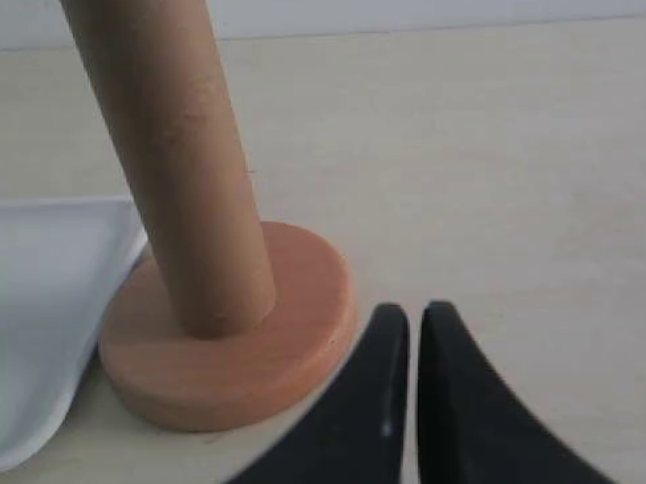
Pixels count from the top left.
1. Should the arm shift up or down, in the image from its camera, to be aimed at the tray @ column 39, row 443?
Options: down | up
down
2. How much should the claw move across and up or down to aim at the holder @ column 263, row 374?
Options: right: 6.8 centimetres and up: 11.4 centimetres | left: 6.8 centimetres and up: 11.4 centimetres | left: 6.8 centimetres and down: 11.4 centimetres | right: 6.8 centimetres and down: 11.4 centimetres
left: 6.8 centimetres and down: 11.4 centimetres
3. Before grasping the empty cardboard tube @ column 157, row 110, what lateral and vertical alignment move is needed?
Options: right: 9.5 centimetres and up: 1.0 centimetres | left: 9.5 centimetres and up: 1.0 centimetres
left: 9.5 centimetres and up: 1.0 centimetres
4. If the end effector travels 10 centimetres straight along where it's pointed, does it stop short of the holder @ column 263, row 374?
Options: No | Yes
Yes
